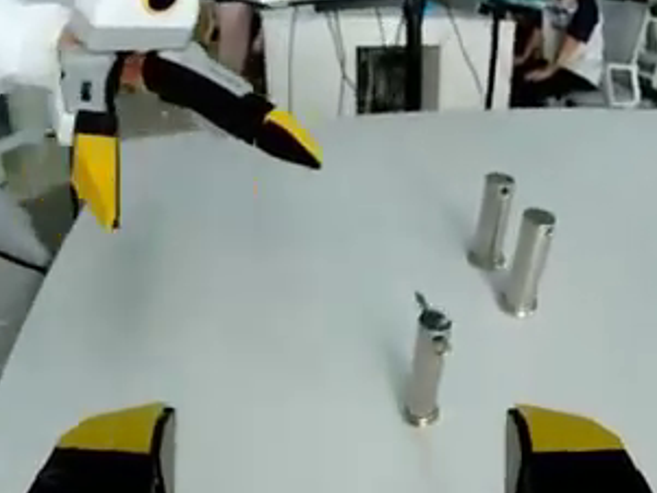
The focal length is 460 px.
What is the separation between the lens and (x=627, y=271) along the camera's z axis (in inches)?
11.55

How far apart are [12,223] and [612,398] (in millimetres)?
418

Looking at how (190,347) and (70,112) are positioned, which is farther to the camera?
(190,347)

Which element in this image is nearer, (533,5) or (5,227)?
(5,227)

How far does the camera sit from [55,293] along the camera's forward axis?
287mm

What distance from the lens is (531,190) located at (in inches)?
15.95

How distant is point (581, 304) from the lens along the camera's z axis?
0.879 ft

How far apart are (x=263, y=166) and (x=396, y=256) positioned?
0.197m

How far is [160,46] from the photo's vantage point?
263 mm

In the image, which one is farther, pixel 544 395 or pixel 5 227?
pixel 5 227

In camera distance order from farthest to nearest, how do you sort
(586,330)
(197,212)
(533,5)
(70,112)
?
(533,5), (197,212), (586,330), (70,112)

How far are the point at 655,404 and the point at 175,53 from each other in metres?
0.363

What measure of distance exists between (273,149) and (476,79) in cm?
189.5

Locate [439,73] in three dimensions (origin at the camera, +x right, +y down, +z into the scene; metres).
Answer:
(0.511, -0.780, 1.967)

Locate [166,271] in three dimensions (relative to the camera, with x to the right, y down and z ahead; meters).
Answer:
(-0.112, 0.019, 0.311)

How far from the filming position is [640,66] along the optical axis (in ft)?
8.297

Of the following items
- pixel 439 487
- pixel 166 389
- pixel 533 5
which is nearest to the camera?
pixel 439 487

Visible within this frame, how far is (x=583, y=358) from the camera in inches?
9.04

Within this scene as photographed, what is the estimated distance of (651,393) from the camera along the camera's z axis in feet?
0.657

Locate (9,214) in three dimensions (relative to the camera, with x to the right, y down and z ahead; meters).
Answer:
(-0.249, -0.020, 0.302)

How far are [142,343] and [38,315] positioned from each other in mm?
89

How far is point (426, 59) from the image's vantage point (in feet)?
6.446

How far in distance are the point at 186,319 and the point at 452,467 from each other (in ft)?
0.564
